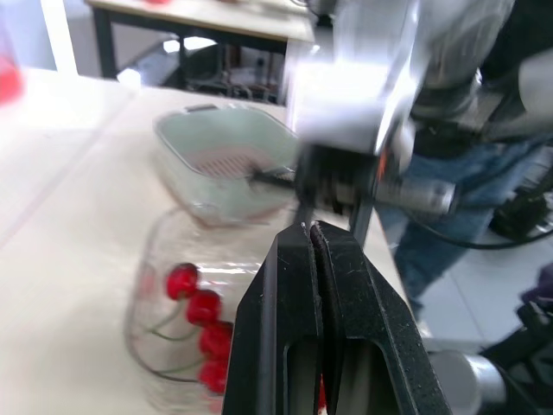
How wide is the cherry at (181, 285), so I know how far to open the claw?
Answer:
It's about 26 millimeters across.
